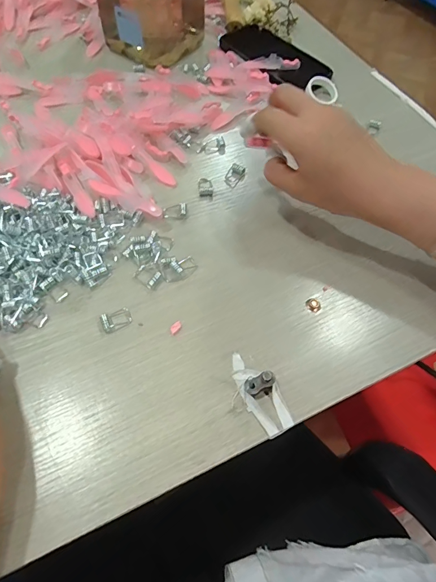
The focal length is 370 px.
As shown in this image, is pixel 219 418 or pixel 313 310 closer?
pixel 219 418

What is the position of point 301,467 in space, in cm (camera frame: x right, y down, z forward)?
(10.7, 22.5, 47.6)

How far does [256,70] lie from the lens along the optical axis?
0.450m

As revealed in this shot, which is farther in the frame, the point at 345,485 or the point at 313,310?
the point at 345,485

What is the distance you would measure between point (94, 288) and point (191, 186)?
0.142 m

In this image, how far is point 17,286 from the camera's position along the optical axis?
0.301m

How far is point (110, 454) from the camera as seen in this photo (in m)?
0.249

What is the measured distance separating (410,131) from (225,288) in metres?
0.333

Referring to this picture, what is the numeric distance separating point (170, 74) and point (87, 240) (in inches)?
10.52

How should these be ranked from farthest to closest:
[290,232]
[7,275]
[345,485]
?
1. [345,485]
2. [290,232]
3. [7,275]

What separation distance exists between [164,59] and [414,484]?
0.555 metres

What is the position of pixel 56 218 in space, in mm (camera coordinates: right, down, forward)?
(-144, -64, 332)

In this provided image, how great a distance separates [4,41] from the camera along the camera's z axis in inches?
19.49

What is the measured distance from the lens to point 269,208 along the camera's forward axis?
1.181ft

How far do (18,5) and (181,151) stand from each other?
14.77 inches

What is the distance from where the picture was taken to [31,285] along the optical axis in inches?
11.92

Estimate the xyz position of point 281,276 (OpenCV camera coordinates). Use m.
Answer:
(0.055, -0.013, 0.323)

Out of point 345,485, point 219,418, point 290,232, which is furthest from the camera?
point 345,485

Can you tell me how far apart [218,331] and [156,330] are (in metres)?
0.049

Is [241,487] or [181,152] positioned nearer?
[181,152]

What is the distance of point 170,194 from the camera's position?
1.203ft

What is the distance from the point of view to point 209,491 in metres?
0.469

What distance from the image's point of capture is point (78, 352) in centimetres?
28.3
